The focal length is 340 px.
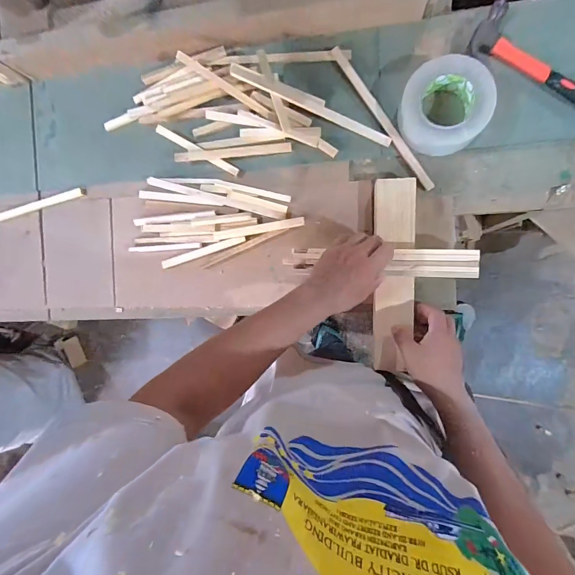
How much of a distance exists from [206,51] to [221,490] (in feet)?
2.172

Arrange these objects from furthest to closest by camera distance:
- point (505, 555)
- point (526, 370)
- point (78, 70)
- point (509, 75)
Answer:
point (526, 370) > point (78, 70) > point (509, 75) > point (505, 555)

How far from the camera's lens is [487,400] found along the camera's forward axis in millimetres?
1281

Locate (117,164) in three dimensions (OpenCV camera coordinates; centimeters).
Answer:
(-31.9, -23.0, 63.9)

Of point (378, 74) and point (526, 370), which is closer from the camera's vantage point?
point (378, 74)

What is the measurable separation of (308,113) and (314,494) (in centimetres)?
55.0

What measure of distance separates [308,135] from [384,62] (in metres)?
0.172

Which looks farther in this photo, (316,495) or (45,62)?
(45,62)

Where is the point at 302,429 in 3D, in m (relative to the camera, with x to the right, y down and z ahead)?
(0.014, 0.130, 0.308)

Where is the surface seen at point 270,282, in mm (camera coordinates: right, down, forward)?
(-31, -9, 616)

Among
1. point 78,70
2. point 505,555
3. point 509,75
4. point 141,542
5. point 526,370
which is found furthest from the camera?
point 526,370

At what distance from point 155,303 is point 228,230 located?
0.667ft

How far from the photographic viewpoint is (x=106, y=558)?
17.0 cm

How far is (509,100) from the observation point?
1.735ft

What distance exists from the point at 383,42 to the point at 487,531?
66.6 centimetres

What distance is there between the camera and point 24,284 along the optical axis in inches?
28.82

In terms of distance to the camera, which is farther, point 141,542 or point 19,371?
point 19,371

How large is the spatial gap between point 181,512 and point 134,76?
67.8 cm

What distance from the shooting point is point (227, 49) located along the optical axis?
24.01 inches

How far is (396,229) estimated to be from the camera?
0.546m

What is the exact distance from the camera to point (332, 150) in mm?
574

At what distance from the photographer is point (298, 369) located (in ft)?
1.781

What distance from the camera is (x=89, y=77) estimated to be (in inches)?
23.58
